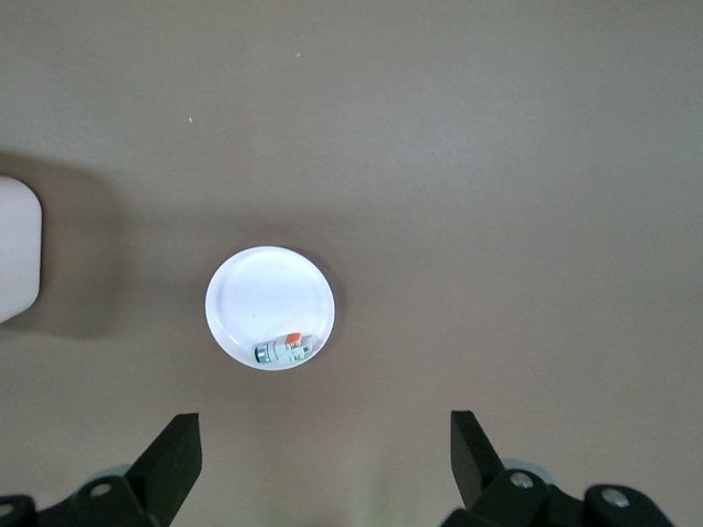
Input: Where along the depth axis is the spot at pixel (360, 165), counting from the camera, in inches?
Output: About 22.7 inches
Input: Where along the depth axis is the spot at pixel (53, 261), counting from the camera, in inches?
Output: About 24.1 inches
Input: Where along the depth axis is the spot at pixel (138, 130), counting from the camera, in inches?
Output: About 22.5 inches
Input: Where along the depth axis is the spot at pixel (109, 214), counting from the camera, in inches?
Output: About 23.5 inches
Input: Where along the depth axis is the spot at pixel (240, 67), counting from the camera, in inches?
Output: About 21.7 inches
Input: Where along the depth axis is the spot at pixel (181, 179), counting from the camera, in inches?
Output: About 23.0 inches
